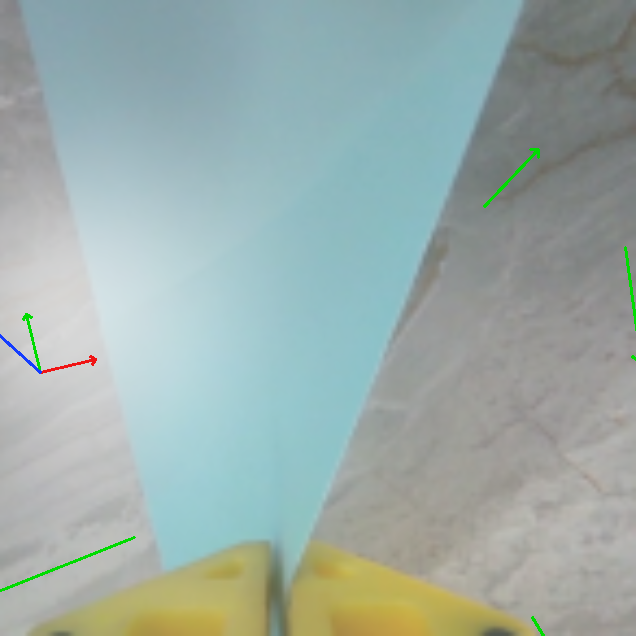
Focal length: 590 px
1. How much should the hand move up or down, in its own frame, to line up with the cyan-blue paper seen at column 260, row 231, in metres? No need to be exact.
Should be 0.04 m up.
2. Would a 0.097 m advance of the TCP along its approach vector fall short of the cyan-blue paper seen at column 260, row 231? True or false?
False
